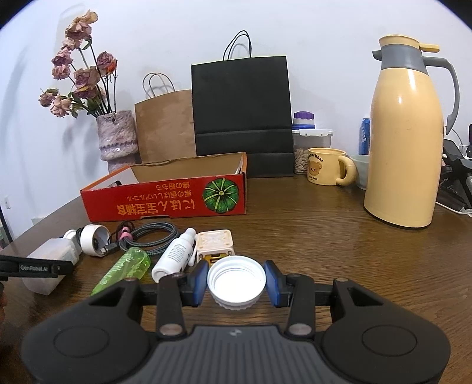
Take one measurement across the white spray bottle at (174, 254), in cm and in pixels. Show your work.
Actual size: about 2.8 cm
Edge pixels: (166, 249), (187, 263)
Apparent size = sqrt((187 - 166)^2 + (263 - 249)^2) = 25 px
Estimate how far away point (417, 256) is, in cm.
21.1
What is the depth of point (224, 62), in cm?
47.7
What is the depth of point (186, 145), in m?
0.613
